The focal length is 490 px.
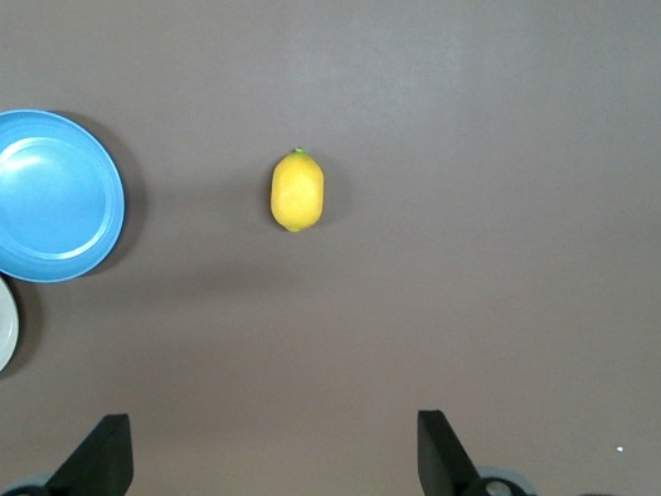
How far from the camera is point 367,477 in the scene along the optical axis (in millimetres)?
678

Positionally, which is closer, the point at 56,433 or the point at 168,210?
the point at 168,210

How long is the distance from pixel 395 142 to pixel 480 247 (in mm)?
167

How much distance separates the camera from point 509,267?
61.9cm

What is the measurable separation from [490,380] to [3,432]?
0.651 m

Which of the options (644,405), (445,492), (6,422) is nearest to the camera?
(445,492)

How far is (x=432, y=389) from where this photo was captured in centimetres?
65.2

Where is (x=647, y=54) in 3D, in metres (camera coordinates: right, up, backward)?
(0.363, 0.222, -0.569)

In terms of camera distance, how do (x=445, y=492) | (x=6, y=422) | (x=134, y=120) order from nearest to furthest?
(x=445, y=492), (x=134, y=120), (x=6, y=422)

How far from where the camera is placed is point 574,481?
0.703 metres

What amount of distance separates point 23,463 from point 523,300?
2.291ft

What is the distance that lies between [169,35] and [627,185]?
568 mm

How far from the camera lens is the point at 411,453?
674 millimetres

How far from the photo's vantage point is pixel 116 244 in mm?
577

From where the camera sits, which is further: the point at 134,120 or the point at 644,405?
the point at 644,405

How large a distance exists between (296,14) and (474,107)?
0.228 meters

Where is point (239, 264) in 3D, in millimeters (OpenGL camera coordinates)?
(-112, -21, -594)

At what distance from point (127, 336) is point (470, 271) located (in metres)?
0.439

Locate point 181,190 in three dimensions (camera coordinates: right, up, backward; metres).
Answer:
(-0.176, 0.068, -0.568)

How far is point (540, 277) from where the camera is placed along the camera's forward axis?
0.625 m

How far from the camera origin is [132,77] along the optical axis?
0.534m

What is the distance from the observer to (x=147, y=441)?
25.32 inches
